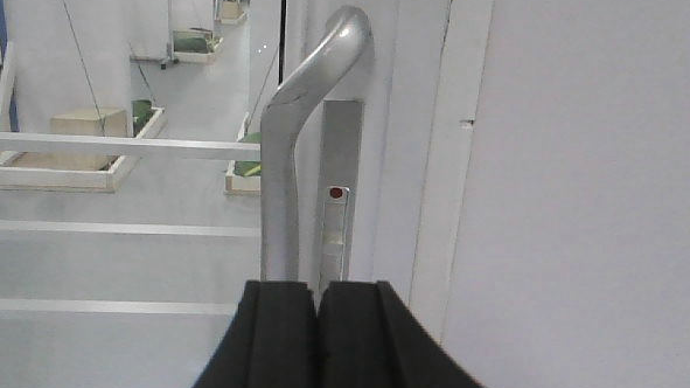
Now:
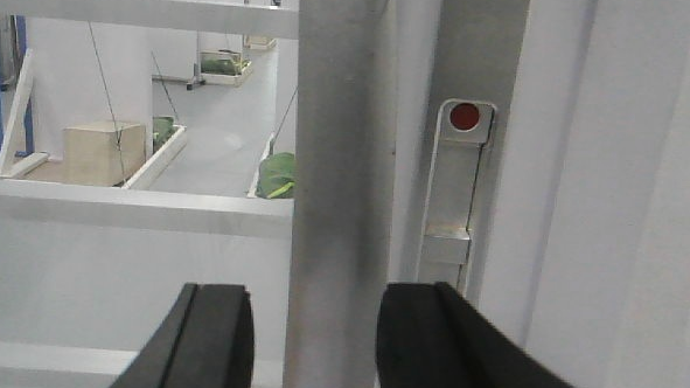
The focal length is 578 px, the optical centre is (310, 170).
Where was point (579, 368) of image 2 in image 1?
hidden
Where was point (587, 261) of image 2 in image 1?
[396, 253]
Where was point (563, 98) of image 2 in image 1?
[376, 177]
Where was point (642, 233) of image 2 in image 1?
[421, 239]
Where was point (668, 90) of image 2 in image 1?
[423, 173]
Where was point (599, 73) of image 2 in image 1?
[391, 166]
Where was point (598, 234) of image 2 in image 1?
[399, 240]
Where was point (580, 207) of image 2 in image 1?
[389, 228]
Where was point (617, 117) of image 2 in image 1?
[402, 186]
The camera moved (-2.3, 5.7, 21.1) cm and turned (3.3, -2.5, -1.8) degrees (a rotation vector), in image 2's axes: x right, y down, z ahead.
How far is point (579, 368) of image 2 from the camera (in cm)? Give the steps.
In image 1: hidden, so can't triangulate
Depth by eye ~ 23.4 cm
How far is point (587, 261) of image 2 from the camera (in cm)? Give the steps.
In image 1: (396, 253)
Lens distortion: small
Without the rotation = (396, 253) rotated by (-3.3, 2.5, 1.8) degrees = (420, 291)
Shift in x = 420 - 587 = -167 px
Pixels from centre = 420 - 310 = 110 px
Depth = (focal length * move right - pixels from centre * move ahead) / shift = (578 * (-2.3) - 110 * 21.1) / (-167) = (-1329.4 - 2321) / (-167) = -3650.4 / (-167) = 21.9 cm
